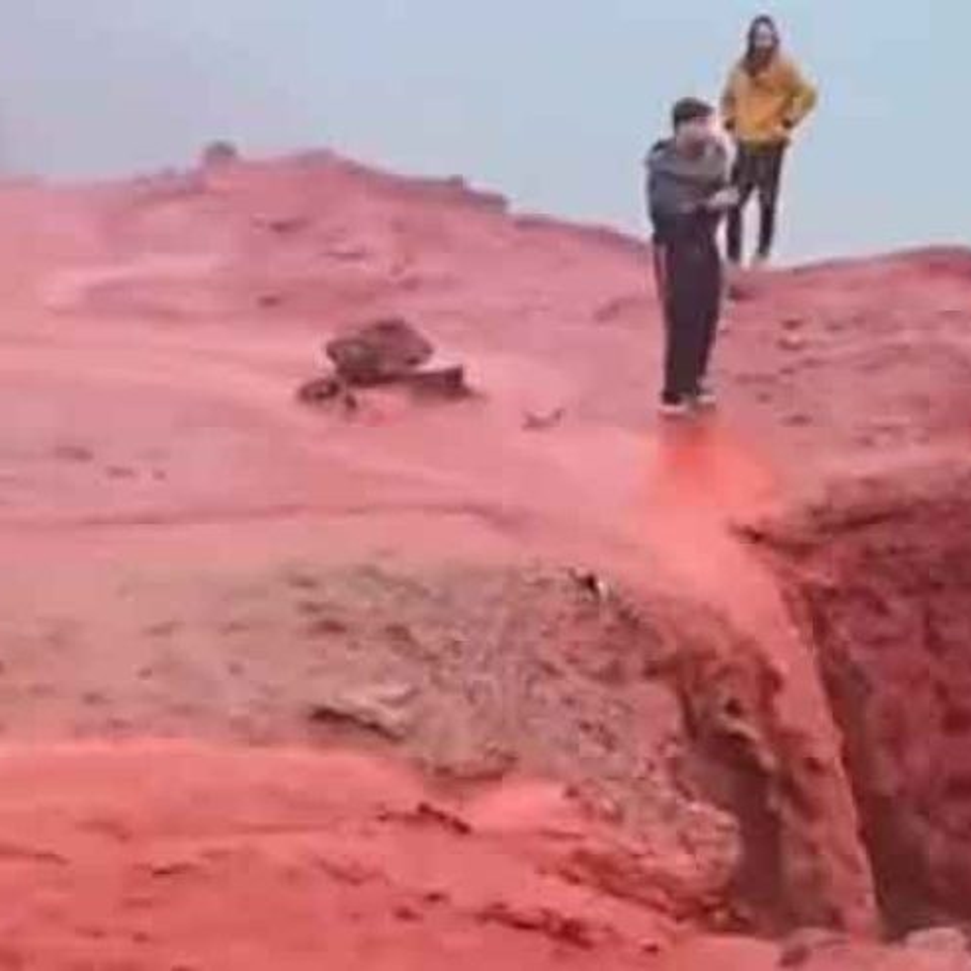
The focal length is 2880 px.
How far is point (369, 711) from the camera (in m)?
8.430
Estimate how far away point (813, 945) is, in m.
7.609
